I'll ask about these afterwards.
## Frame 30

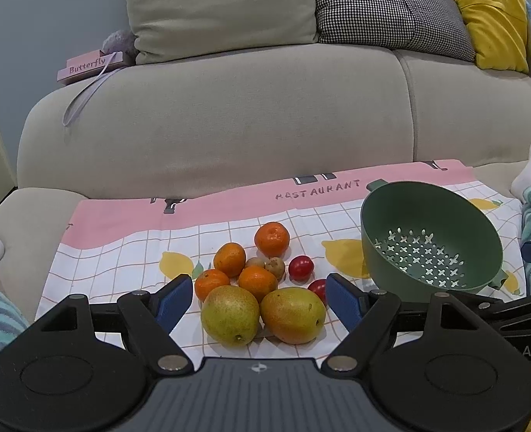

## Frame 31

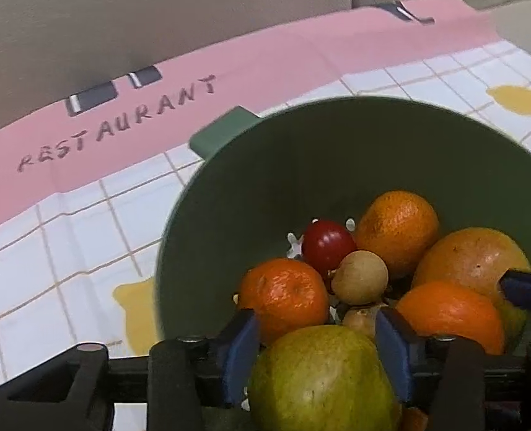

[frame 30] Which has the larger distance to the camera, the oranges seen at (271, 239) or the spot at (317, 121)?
spot at (317, 121)
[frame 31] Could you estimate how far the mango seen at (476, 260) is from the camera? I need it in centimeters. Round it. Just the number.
20
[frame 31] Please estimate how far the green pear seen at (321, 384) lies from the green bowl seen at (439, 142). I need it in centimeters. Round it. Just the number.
14
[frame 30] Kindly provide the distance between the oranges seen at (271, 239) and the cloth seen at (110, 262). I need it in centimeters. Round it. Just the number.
26
